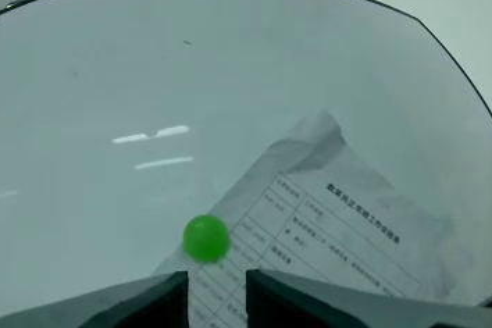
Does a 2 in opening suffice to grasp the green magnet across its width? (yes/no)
Yes.
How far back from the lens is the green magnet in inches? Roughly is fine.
The green magnet sits 5 in from the camera.
